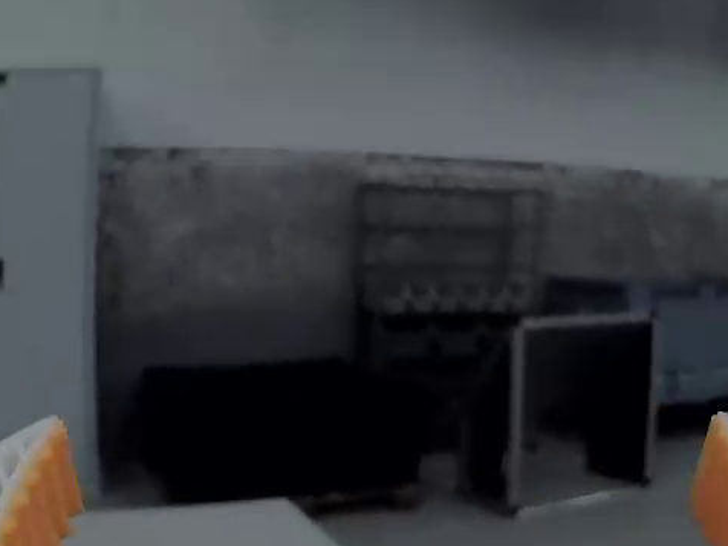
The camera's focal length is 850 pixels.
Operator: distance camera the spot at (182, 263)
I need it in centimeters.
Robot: about 399.4 centimeters
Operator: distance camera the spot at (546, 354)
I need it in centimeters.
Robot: about 365.3 centimeters
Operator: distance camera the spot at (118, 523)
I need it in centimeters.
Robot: about 108.1 centimeters
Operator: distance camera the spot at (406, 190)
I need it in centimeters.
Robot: about 428.0 centimeters
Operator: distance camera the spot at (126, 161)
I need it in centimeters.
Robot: about 384.8 centimeters
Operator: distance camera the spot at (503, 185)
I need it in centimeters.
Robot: about 451.4 centimeters
